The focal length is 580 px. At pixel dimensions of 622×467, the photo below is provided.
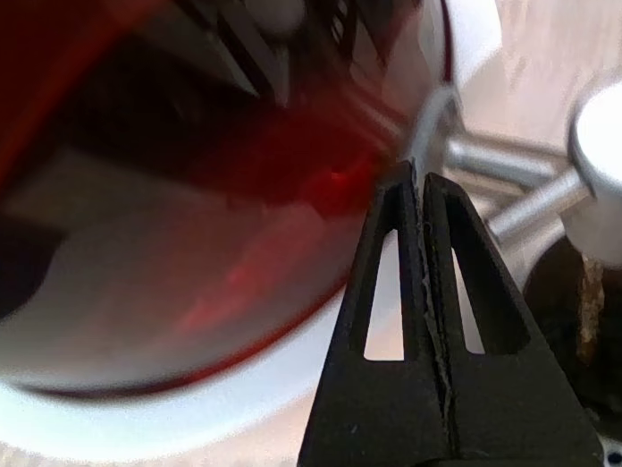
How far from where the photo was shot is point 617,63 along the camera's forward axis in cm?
37.7

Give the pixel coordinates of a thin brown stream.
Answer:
(589,309)

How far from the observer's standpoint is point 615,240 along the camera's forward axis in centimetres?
11.7

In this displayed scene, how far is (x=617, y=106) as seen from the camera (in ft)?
0.330

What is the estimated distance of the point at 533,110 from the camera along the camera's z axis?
15.66 inches

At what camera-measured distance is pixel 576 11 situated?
40.1 centimetres
